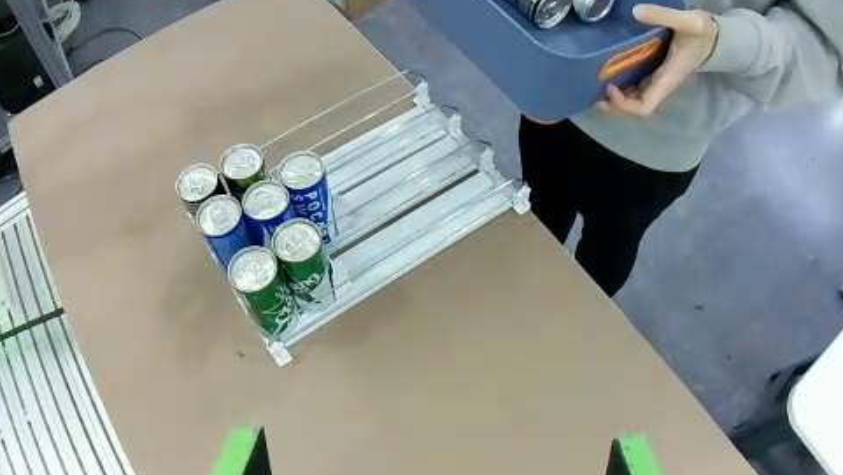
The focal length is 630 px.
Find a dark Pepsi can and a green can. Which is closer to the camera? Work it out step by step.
Dark Pepsi can: at (300, 169), depth ≈ 68.1 cm
Green can: at (258, 281), depth ≈ 61.9 cm
Compare the depths: 61.9 < 68.1
Closer to the camera: green can
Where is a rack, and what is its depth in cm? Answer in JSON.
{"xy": [414, 184], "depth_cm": 83.1}
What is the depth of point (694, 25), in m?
0.51
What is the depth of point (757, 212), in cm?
187.5
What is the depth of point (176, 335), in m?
0.74
